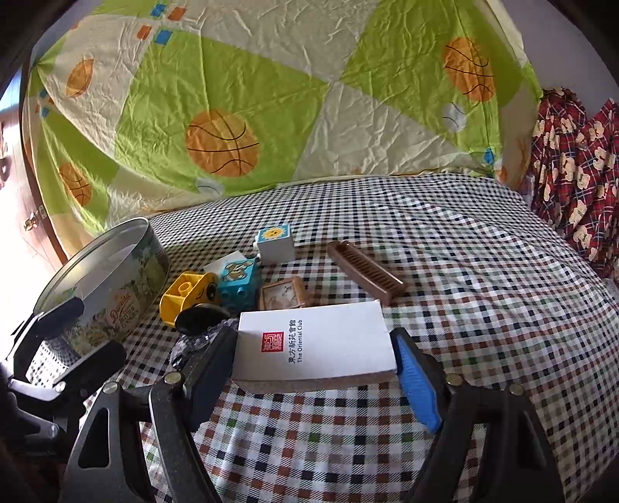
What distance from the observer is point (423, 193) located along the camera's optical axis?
0.369 m

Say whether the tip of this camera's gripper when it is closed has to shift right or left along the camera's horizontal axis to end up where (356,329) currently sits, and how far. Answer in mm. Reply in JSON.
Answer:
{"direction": "right", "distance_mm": 20}

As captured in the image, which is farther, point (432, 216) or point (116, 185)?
point (116, 185)

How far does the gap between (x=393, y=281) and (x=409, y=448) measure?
13.6 centimetres

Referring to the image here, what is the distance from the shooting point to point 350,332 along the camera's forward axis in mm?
108

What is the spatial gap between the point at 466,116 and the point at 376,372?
0.535 meters

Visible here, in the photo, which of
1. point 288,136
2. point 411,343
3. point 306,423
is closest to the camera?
point 411,343

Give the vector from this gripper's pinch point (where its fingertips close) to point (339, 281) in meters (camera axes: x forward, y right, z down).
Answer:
(0.099, 0.025, -0.022)

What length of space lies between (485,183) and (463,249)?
0.247 meters

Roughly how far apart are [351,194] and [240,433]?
38.9cm

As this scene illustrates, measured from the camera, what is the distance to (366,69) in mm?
323

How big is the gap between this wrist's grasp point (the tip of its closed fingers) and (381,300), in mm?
89

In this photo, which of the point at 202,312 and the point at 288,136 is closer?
the point at 202,312

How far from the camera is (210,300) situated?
0.201 meters

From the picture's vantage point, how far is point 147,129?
0.366 m

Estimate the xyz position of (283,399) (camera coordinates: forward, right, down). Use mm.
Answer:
(139, -19, 87)

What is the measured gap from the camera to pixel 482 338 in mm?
145

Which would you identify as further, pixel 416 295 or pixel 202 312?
pixel 416 295

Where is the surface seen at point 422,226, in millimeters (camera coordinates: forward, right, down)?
(291, 147, -53)

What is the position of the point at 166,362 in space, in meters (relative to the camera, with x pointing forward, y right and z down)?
(0.169, -0.129, 0.085)

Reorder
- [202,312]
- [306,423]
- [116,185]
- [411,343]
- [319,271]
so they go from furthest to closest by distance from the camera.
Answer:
[116,185]
[319,271]
[202,312]
[306,423]
[411,343]

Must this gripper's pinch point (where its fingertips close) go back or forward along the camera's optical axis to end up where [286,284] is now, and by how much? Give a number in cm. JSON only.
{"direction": "forward", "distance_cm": 7.9}

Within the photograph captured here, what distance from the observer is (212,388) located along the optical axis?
80 millimetres

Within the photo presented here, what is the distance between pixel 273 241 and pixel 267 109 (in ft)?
0.982

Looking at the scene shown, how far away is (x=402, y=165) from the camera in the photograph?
1.434 feet

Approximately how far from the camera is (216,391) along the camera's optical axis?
0.271ft

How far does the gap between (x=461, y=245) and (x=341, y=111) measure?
1.068ft
